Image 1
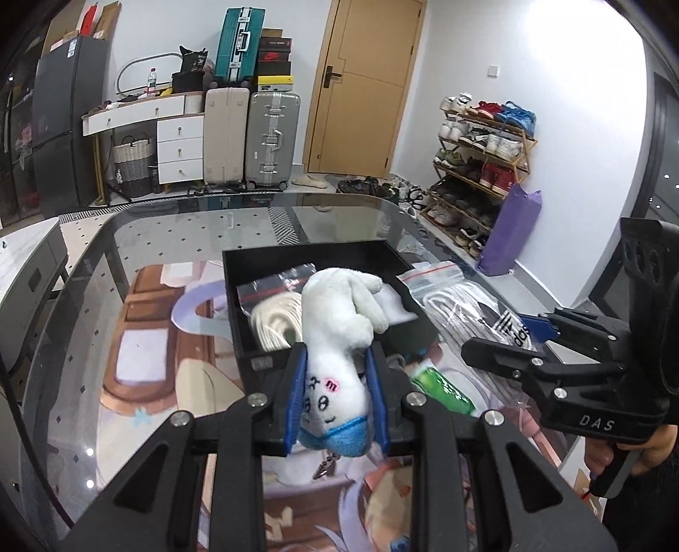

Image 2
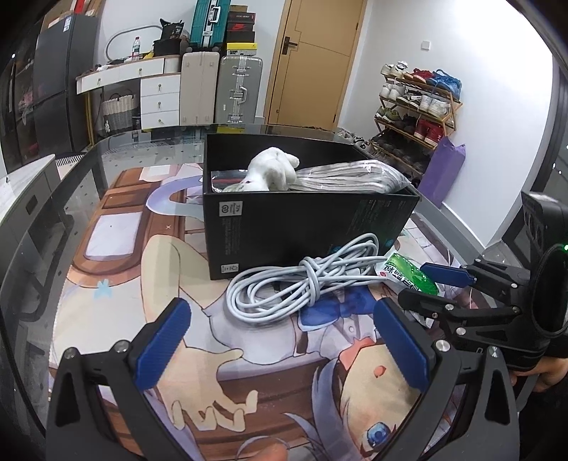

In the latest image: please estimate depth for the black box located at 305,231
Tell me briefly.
0.15 m, roughly.
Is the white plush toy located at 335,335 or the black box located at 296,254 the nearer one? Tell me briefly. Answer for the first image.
Going with the white plush toy.
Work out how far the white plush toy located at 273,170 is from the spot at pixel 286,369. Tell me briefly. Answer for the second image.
I'd say 0.14 m.
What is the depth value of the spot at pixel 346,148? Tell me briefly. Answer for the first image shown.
Close to 2.27 m.
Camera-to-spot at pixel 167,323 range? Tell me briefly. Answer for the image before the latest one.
I'd say 0.22 m.
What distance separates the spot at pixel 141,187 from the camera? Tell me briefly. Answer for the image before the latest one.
Approximately 1.45 m.
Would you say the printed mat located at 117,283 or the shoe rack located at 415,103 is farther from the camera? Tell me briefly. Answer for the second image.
The shoe rack is the farther one.
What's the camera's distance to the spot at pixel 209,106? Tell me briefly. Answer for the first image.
Depth: 1.27 m.
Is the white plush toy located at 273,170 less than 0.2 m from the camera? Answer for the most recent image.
yes
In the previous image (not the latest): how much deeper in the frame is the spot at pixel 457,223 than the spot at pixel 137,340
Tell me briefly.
1.52 m farther.
